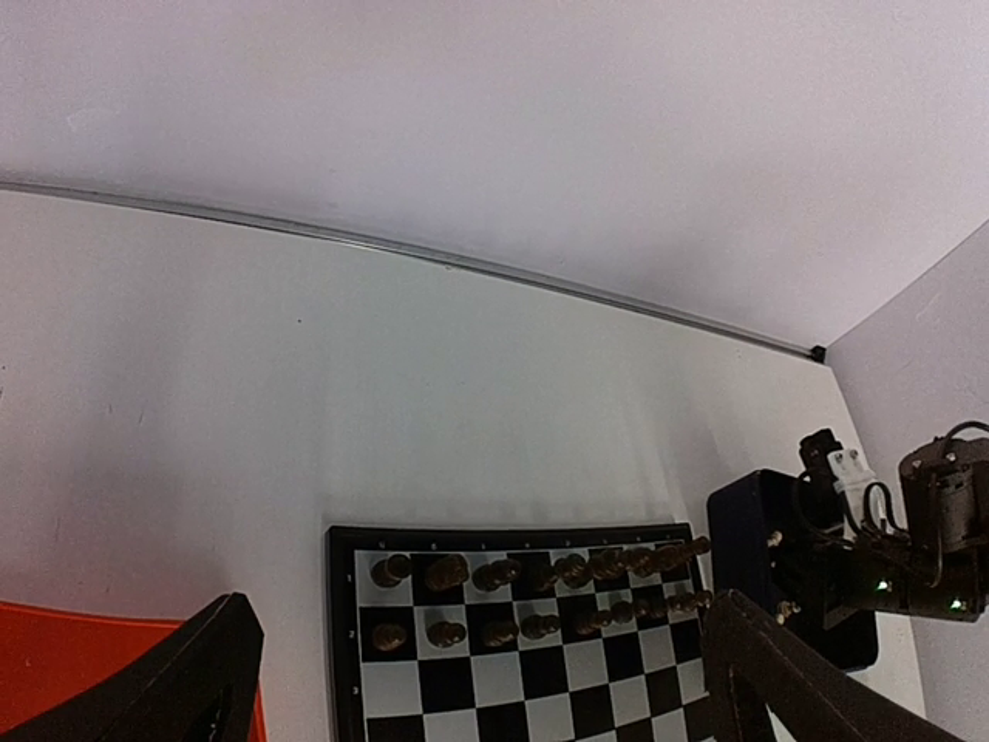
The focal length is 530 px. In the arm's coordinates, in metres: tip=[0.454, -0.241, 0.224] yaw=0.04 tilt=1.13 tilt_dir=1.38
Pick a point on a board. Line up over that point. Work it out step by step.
Board: pixel (623, 684)
Spot straight below the gripper: (308, 665)
Offset right in the image ≈ 0.200 m
Offset up in the image ≈ -0.008 m
Image right, in the arm's axes = (cos(yaw), sin(yaw)) = (cos(0.04), sin(0.04)) = (0.999, 0.040)
Image up, in the arm's axes = (-sin(yaw), cos(yaw)) = (-0.040, 0.999)
Move = offset right × image right + offset up × image up = 0.200 × (0.999, 0.040) + (-0.008) × (-0.040, 0.999) = (0.200, 0.000) m
Goal = tip + move = (0.454, -0.241) + (0.200, 0.000) = (0.654, -0.241) m
Length of the move = √(0.200² + 0.000²) = 0.200 m
Already lined up (within 0.02 m)? 0.200 ≥ 0.02, so no
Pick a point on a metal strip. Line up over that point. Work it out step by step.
Metal strip: pixel (523, 277)
Spot straight below the gripper: (308, 665)
Offset right in the image ≈ 0.146 m
Offset up in the image ≈ 0.351 m
Image right, in the arm's axes = (cos(yaw), sin(yaw)) = (cos(0.04), sin(0.04)) = (0.999, 0.040)
Image up, in the arm's axes = (-sin(yaw), cos(yaw)) = (-0.040, 0.999)
Move = offset right × image right + offset up × image up = 0.146 × (0.999, 0.040) + 0.351 × (-0.040, 0.999) = (0.132, 0.356) m
Goal = tip + move = (0.454, -0.241) + (0.132, 0.356) = (0.586, 0.115) m
Length of the move = √(0.132² + 0.356²) = 0.380 m
Already lined up (within 0.02 m)? 0.380 ≥ 0.02, so no
